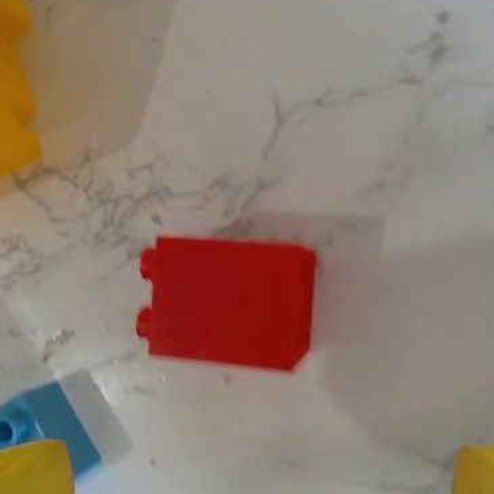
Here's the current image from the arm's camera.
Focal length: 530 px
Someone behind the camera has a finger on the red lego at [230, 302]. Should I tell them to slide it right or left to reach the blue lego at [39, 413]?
Left
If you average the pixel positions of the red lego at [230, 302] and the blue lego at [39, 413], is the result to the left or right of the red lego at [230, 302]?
Left
